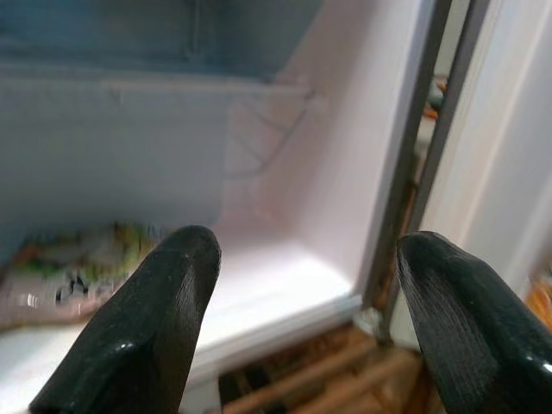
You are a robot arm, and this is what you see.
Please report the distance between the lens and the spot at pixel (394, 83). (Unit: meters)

0.327 meters

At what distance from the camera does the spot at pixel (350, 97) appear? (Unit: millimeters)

368 millimeters

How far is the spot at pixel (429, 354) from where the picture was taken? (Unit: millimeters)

83 millimeters

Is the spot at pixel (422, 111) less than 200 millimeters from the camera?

No

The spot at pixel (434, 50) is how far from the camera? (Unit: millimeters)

300 millimeters

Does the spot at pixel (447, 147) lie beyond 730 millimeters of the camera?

No

